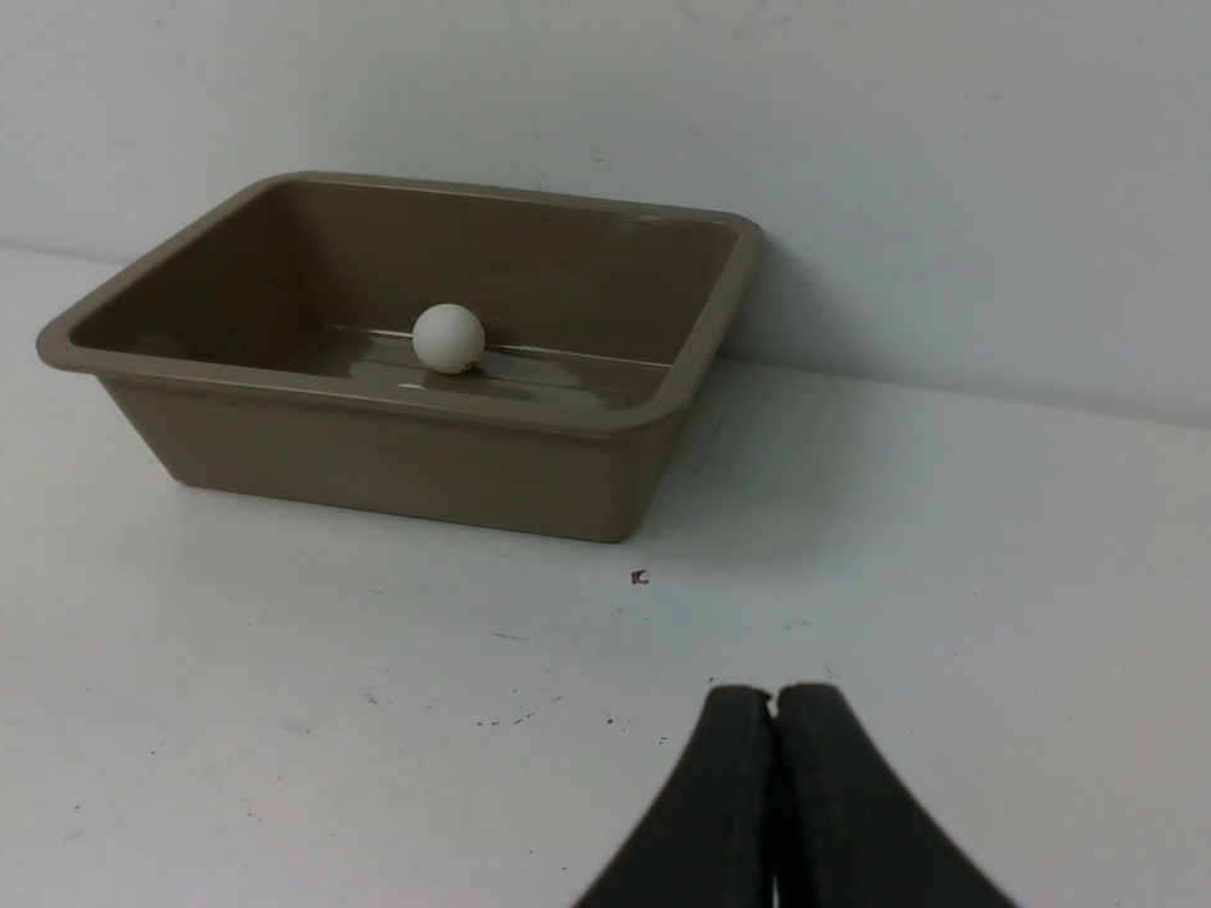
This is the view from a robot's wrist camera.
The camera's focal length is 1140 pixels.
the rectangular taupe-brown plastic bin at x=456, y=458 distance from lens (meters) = 0.51
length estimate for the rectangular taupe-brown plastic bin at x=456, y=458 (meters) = 0.31
